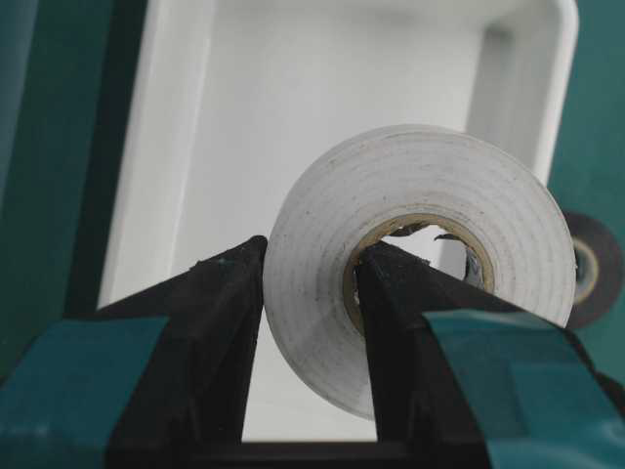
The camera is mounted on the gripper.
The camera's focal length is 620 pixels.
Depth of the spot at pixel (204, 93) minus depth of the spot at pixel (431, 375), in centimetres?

Around 29.5cm deeper.

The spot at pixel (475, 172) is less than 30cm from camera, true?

yes

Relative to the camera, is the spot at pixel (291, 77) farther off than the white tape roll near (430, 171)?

yes

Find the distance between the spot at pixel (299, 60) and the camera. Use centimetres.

Roughly 37.6cm from the viewpoint.

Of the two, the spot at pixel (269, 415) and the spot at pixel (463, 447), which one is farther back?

It would be the spot at pixel (269, 415).

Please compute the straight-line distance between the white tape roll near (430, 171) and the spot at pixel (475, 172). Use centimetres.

Estimated: 1.0cm.

